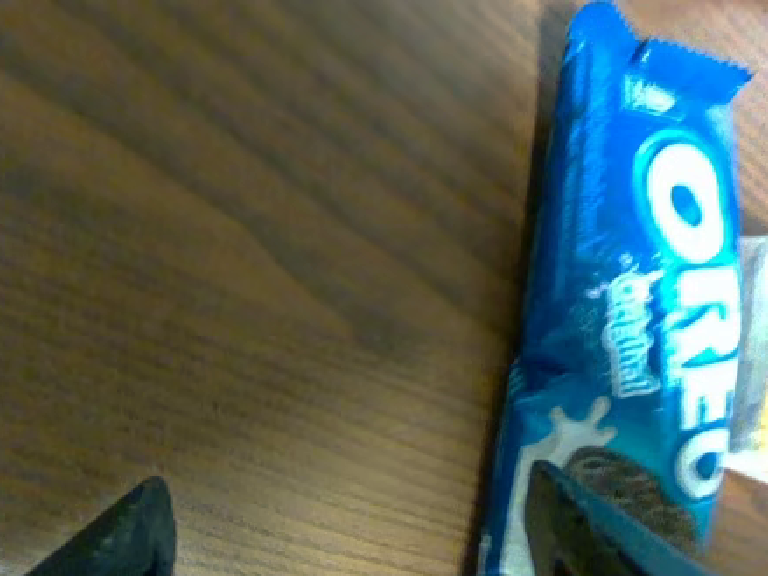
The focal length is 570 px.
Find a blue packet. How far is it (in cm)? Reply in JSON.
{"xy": [618, 403], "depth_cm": 13.9}
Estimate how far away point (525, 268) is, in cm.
16.3
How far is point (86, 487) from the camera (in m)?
0.115
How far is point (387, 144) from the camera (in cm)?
14.5
